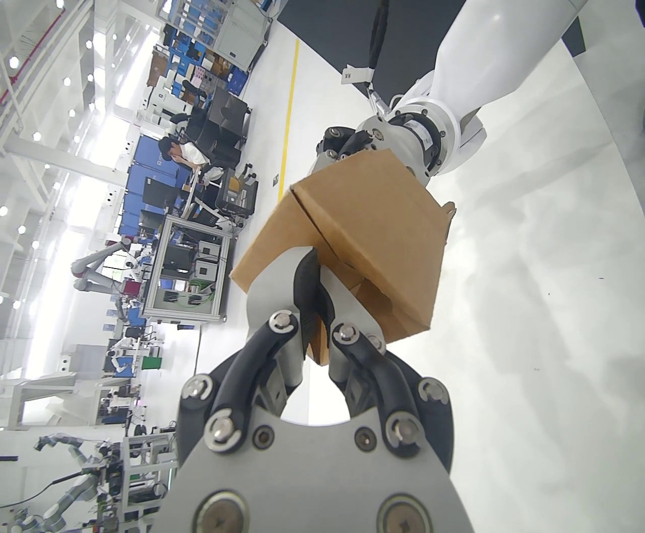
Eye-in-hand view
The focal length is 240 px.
> Guess how far the spot at (545, 239) is from the lens. Use m.
About 0.30 m.
> Guess how far the spot at (235, 196) is from the lens. Use m.
About 2.99 m.
> Guess how far the spot at (228, 384) is from the lens. Use m.
About 0.07 m.
> Guess how far the spot at (157, 227) is from the lens. Use m.
About 3.40 m.
